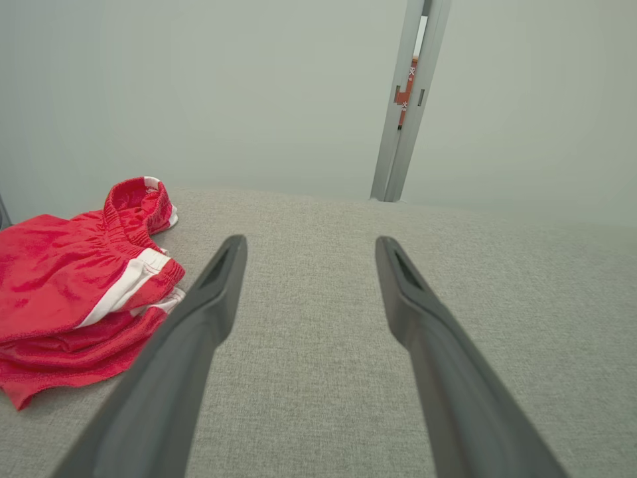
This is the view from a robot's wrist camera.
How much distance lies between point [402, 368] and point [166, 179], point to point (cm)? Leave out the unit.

72.6

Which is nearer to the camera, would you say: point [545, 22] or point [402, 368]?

point [402, 368]

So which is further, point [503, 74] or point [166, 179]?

point [166, 179]

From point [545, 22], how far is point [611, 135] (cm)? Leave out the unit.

30.8

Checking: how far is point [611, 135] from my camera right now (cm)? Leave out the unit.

72.7

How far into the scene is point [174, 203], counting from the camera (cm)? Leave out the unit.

41.8

